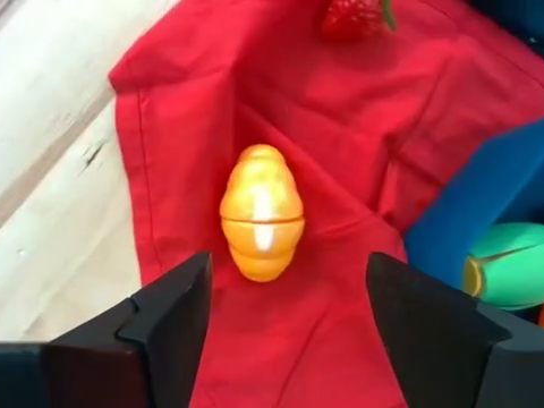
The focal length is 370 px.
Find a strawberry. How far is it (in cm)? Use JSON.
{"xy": [355, 18], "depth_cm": 19.7}
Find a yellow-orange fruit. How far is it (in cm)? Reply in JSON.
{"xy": [262, 207], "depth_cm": 17.8}
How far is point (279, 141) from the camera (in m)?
0.20
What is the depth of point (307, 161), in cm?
20.1
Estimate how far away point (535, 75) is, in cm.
23.8
